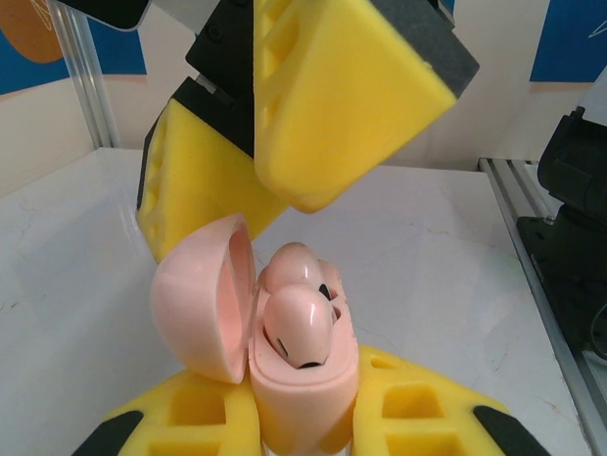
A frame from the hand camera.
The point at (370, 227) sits 46.8 cm from the camera.
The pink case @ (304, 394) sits 6.3 cm from the camera.
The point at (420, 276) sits 38.8 cm from the camera.
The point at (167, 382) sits 7.2 cm from the camera.
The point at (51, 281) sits 39.1 cm from the camera.
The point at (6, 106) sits 59.4 cm from the camera.
